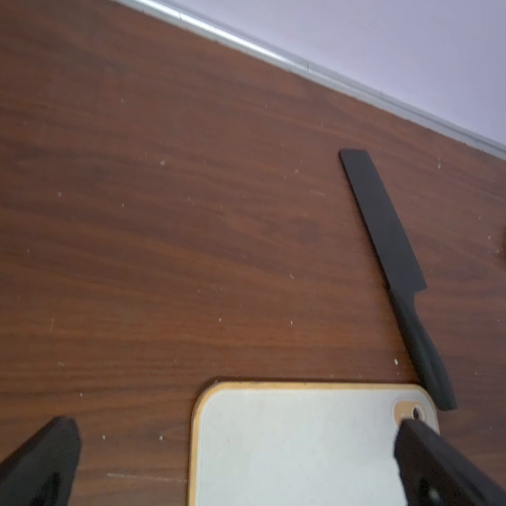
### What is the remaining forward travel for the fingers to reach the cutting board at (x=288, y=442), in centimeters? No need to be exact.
roughly 10 cm

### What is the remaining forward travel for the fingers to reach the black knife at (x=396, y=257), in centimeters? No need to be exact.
roughly 26 cm

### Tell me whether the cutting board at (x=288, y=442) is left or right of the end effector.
right

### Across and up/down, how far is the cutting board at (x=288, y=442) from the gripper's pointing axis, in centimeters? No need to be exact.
4 cm right / 17 cm down

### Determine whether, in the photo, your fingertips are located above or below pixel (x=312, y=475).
above

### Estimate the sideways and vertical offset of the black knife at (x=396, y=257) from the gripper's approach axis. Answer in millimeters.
183 mm right / 97 mm down

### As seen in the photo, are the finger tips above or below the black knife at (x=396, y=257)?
below

